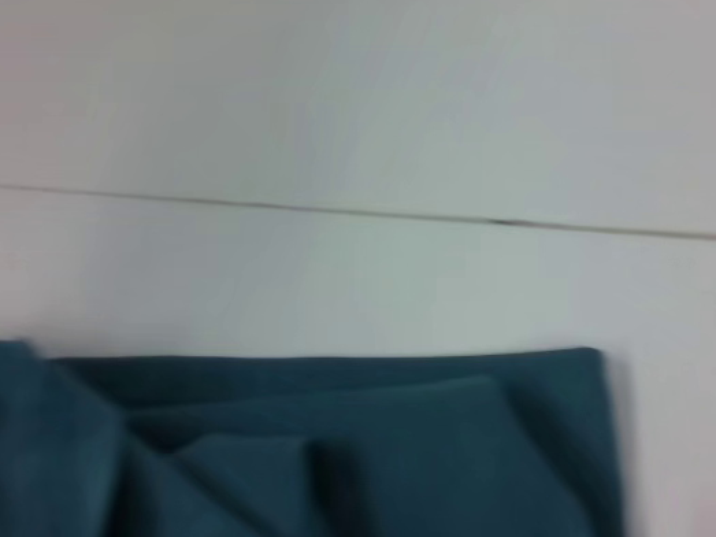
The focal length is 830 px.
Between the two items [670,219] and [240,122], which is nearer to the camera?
[670,219]

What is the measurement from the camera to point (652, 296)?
307mm

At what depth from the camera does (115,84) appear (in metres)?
0.447

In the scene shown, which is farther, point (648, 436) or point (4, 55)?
point (4, 55)

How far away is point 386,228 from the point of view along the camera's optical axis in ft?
1.154

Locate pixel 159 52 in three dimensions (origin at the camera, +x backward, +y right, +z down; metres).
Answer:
(-0.454, -0.108, -0.118)

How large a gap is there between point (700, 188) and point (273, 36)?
0.759ft

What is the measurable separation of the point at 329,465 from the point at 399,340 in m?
0.056

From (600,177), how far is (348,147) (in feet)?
0.372

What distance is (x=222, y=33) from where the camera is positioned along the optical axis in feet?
1.486

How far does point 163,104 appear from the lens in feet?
1.406

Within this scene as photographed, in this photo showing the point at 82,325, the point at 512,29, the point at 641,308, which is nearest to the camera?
the point at 641,308

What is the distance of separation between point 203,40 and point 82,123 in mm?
79

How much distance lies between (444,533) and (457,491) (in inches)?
0.58

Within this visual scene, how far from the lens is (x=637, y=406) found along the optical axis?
285mm

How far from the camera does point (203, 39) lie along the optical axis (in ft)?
1.487

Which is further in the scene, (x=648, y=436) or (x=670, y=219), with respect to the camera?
(x=670, y=219)

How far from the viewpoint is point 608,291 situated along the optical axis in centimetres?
31.2

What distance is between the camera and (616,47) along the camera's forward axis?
1.264 feet

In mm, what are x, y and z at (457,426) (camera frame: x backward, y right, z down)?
(-291, 35, 55)

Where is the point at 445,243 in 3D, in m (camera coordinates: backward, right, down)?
(-0.341, 0.036, -0.010)

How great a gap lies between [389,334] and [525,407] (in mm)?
60

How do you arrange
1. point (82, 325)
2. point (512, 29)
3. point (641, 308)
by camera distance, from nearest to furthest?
1. point (641, 308)
2. point (82, 325)
3. point (512, 29)
